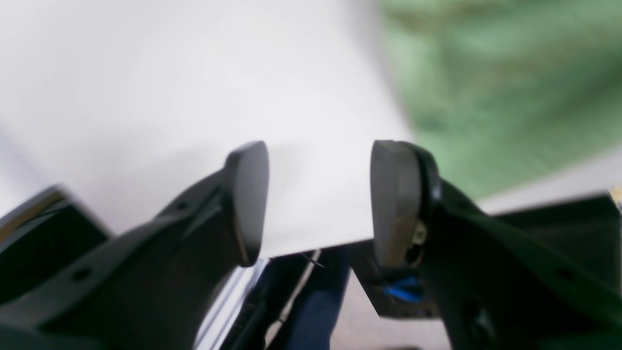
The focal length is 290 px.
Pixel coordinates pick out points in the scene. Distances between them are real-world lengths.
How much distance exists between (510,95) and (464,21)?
1.57 inches

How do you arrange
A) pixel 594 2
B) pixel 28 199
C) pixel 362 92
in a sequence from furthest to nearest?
pixel 28 199, pixel 362 92, pixel 594 2

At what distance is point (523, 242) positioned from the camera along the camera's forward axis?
61mm

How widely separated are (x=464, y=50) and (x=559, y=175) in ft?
0.265

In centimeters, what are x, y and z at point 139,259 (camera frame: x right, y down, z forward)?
(-3.6, 1.8, 6.3)

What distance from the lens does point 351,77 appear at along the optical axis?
0.152 m

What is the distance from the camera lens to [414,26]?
0.421 ft

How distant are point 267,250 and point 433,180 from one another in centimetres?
20.4

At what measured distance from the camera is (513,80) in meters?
0.126

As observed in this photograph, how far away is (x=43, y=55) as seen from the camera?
0.729 ft

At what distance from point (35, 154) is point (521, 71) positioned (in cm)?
40.0

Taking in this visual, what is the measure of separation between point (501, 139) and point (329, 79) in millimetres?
93

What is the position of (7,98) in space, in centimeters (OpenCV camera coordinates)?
(-26.5, -6.7, 26.6)

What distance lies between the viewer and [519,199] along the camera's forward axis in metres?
0.154

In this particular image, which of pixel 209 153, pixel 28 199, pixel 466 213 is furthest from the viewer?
pixel 28 199

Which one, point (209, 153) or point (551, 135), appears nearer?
point (551, 135)

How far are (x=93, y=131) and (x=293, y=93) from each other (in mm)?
187

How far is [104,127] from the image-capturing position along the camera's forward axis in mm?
242

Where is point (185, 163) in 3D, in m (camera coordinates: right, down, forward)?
(-0.097, -0.009, 0.232)

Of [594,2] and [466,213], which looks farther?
[594,2]

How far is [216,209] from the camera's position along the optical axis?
0.084 m

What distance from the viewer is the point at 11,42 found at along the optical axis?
0.742 ft

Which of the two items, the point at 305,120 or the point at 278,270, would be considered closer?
the point at 305,120
